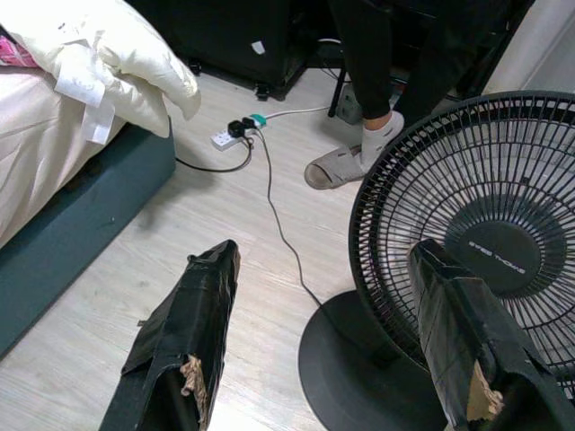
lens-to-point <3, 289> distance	623mm
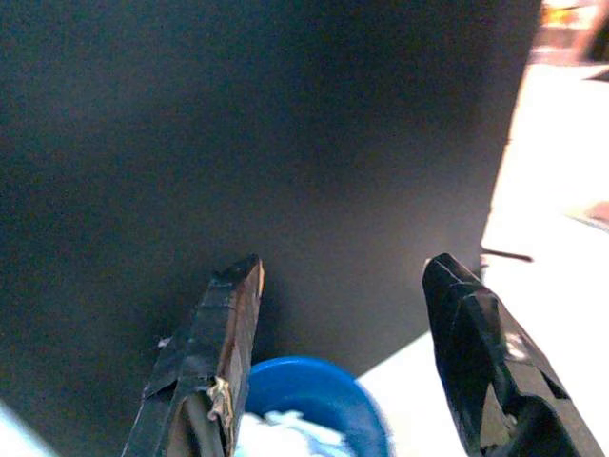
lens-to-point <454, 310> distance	83mm
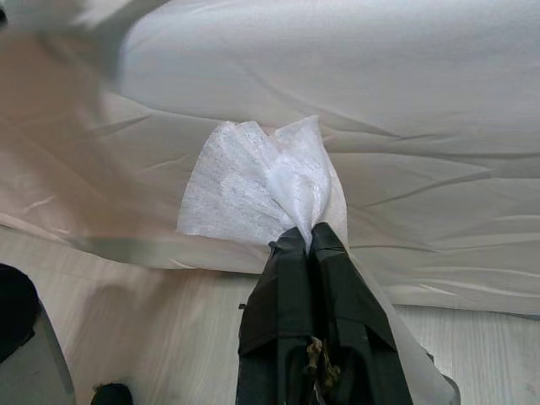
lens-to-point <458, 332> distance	467mm
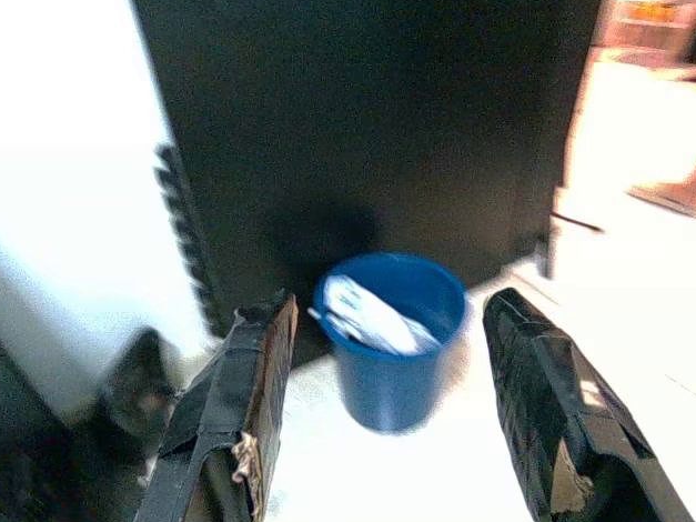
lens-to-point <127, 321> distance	942mm
